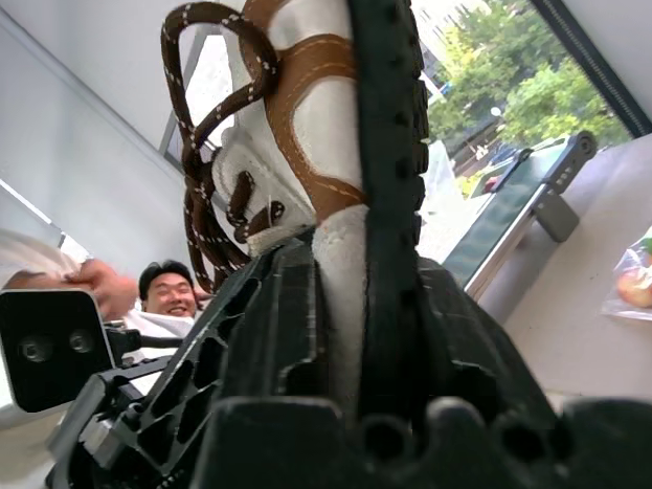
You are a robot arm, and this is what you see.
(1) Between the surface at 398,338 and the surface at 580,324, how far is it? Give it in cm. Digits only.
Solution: 43.9
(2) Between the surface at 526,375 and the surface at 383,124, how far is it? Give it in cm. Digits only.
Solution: 5.3
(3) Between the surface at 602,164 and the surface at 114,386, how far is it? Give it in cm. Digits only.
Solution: 78.0
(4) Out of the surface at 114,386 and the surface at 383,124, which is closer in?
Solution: surface at 383,124
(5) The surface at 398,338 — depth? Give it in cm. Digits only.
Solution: 7.4
